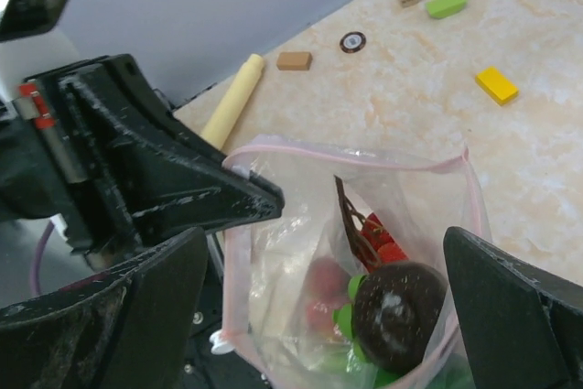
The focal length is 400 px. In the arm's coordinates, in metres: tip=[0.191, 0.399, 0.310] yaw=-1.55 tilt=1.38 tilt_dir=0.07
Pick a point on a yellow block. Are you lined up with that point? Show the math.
Yellow block: pixel (496, 85)
Spot straight below the gripper: (364, 287)
Gap right in the picture ≈ 0.140 m
Gap up in the picture ≈ 0.280 m
Picture right, in the arm's axes = (cos(yaw), sin(yaw)) = (cos(-1.55), sin(-1.55)) = (0.021, -1.000)
Picture up, in the arm's axes = (-sin(yaw), cos(yaw)) = (1.000, 0.021)
Move = gap right × picture right + gap up × picture up = 0.140 × (0.021, -1.000) + 0.280 × (1.000, 0.021) = (0.283, -0.134) m
New position = tip + move = (0.191, 0.399) + (0.283, -0.134) = (0.474, 0.265) m
Distance to move = √(0.283² + (-0.134)²) = 0.313 m
Lined up (within 0.02 m)? 0.313 ≥ 0.02, so no
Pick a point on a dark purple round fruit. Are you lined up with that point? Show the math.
Dark purple round fruit: pixel (402, 292)
Spot straight below the gripper: (364, 287)
Gap right in the picture ≈ 0.021 m
Gap up in the picture ≈ -0.004 m
Picture right, in the arm's axes = (cos(yaw), sin(yaw)) = (cos(-1.55), sin(-1.55)) = (0.021, -1.000)
Picture up, in the arm's axes = (-sin(yaw), cos(yaw)) = (1.000, 0.021)
Move = gap right × picture right + gap up × picture up = 0.021 × (0.021, -1.000) + (-0.004) × (1.000, 0.021) = (-0.004, -0.021) m
New position = tip + move = (0.191, 0.399) + (-0.004, -0.021) = (0.187, 0.378) m
Distance to move = √((-0.004)² + (-0.021)²) = 0.021 m
Lined up (within 0.02 m)? 0.021 ≥ 0.02, so no
